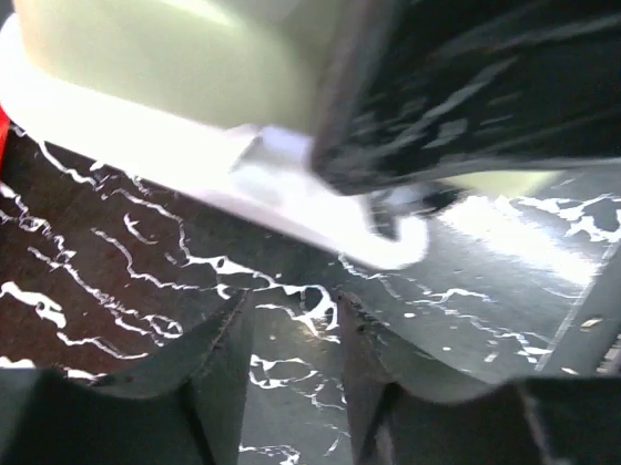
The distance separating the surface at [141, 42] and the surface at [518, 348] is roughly 26 centimetres.
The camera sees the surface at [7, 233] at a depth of 29 centimetres.
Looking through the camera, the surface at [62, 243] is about 28 centimetres away.
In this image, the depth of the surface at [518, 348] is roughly 26 centimetres.
